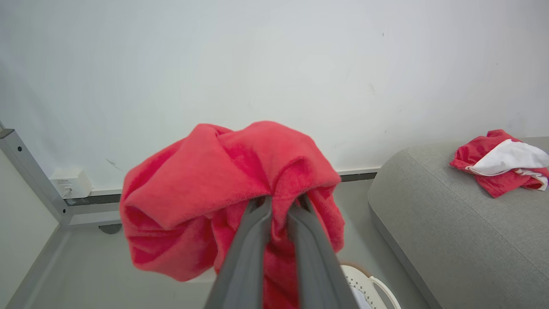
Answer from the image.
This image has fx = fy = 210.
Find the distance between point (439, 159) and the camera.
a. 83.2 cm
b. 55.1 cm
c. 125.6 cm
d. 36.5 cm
b.
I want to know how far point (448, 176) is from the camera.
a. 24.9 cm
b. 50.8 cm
b.
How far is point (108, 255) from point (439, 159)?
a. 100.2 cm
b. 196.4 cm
a.
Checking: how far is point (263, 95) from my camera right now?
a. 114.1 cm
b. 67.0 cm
b.
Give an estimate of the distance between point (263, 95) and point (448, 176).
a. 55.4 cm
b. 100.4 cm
a.
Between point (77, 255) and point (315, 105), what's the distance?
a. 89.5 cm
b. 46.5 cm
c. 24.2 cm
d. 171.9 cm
a.
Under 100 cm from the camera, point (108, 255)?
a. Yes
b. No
a.
